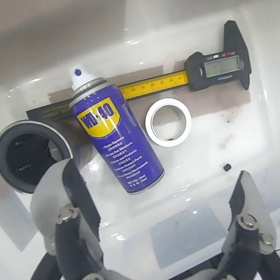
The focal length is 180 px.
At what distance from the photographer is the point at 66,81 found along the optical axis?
0.188m

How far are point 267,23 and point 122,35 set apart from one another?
6.79 inches

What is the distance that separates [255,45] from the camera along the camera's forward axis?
0.210 metres

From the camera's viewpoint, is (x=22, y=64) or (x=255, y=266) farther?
(x=22, y=64)

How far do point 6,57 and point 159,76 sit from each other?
14.2 cm

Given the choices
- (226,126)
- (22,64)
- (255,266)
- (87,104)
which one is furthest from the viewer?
(226,126)

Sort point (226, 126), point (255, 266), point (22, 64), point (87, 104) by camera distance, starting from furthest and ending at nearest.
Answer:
point (226, 126) > point (22, 64) > point (87, 104) > point (255, 266)

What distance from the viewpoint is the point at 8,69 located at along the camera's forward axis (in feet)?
0.597

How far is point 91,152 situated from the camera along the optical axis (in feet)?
0.635

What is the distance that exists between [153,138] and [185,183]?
6.8cm

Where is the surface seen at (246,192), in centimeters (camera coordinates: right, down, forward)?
(6.2, 3.0, 9.7)

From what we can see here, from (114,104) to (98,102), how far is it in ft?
0.037

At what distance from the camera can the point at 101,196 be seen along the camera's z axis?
0.651ft

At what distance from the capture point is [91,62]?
0.190 meters

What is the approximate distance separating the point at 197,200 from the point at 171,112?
111 millimetres

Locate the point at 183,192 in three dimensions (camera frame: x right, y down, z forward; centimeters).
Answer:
(5.2, 6.2, 20.9)

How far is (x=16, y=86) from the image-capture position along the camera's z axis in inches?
7.24

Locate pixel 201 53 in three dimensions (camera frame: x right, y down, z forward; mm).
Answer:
(62, -86, 186)

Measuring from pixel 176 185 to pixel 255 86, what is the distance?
15.3 cm

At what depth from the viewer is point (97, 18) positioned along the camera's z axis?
0.189 meters

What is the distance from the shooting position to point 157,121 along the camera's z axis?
0.200 metres

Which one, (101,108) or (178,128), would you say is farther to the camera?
(178,128)

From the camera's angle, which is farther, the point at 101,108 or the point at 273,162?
the point at 273,162
